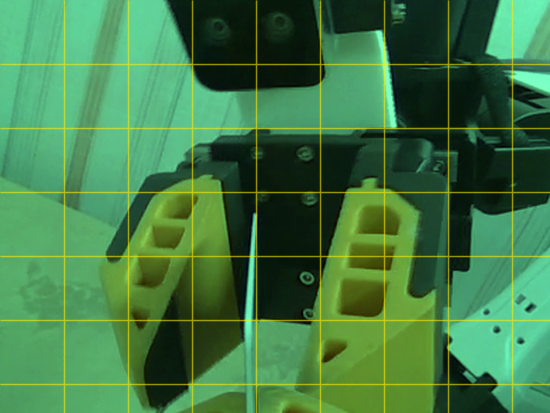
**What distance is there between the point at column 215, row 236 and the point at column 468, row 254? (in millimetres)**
The estimated distance from the point at column 468, row 254 to the point at column 215, row 236 is 80 mm.

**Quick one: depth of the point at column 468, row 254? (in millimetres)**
The point at column 468, row 254 sits 175 mm from the camera.

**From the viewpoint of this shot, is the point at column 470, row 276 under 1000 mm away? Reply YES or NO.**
YES

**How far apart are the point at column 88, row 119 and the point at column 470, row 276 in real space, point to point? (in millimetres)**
The actual distance between the point at column 88, row 119 and the point at column 470, row 276 is close to 581 mm.

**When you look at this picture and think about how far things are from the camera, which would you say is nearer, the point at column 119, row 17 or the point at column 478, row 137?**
When the point at column 119, row 17 and the point at column 478, row 137 are compared by distance to the camera, the closer is the point at column 478, row 137.

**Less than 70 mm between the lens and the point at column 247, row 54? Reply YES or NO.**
NO

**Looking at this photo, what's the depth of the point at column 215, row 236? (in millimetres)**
The z-distance from the camera to the point at column 215, row 236 is 158 mm.

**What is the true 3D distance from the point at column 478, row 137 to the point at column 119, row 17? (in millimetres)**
The distance separating the point at column 478, row 137 and the point at column 119, row 17 is roughly 613 mm.

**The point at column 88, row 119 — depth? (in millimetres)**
The point at column 88, row 119 sits 790 mm from the camera.

